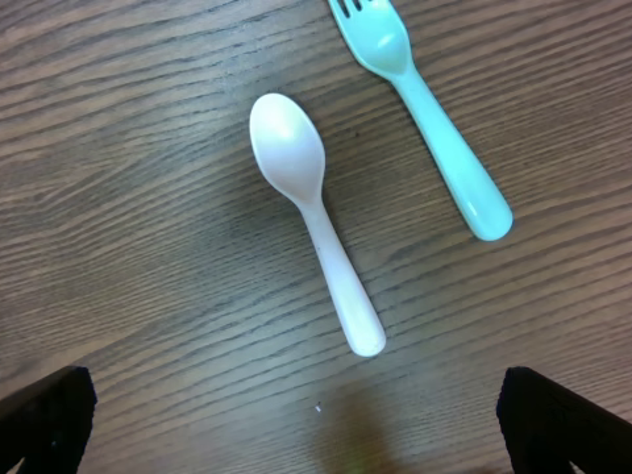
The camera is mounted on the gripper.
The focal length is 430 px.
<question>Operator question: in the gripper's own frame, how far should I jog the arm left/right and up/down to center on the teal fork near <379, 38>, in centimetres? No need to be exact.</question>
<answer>To center the teal fork near <379, 38> on the tool axis, the gripper moves 4 centimetres to the right and 7 centimetres up.</answer>
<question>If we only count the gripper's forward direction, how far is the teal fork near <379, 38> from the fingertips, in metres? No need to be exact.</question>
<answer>The teal fork near <379, 38>: 0.14 metres.</answer>
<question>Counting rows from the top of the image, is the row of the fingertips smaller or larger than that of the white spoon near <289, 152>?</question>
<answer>The row number is larger for the fingertips.</answer>
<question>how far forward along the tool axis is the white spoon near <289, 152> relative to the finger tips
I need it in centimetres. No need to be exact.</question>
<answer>I'd say 13 centimetres.</answer>
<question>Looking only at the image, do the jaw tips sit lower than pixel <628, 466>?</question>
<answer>Nope.</answer>
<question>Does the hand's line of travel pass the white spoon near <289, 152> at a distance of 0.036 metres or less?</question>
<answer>Yep.</answer>
